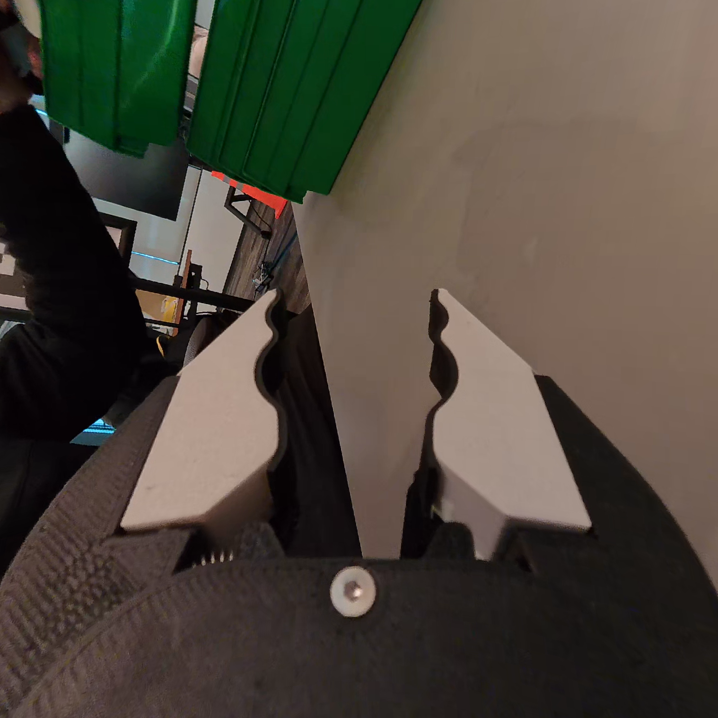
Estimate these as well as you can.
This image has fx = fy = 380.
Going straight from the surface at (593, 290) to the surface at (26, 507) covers 45.2 cm.
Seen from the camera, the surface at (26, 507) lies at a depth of 34.2 cm.
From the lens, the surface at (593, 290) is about 14.6 cm away.
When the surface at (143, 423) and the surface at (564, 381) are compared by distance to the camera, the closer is the surface at (143, 423).
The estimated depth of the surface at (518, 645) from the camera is 4.8 cm.
